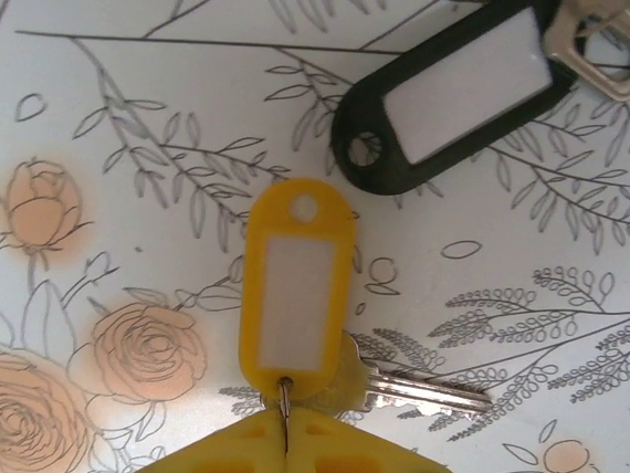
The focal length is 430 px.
Actual length of the white label, please.
2.9 centimeters

Tell which is farther away: the white label or the silver key.
the silver key

Now find how far the white label near (453, 93) is from the yellow tag near (297, 290).
4.7 centimeters

Can the hand, opened 3 centimeters, get around the white label?
yes

